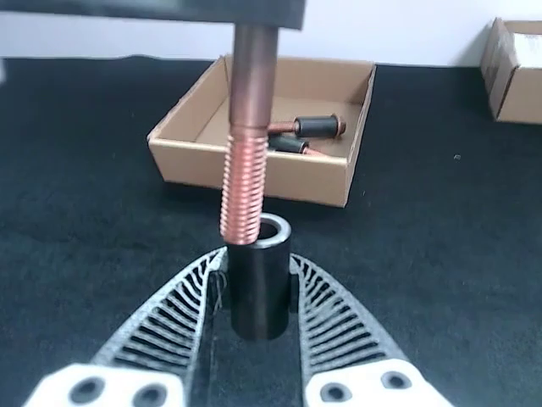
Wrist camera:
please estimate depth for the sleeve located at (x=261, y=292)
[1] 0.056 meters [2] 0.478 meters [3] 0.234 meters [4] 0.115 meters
4
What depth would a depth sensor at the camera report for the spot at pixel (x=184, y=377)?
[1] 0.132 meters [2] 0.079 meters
2
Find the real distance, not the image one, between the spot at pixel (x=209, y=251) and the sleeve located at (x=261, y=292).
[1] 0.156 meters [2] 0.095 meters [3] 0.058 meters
1
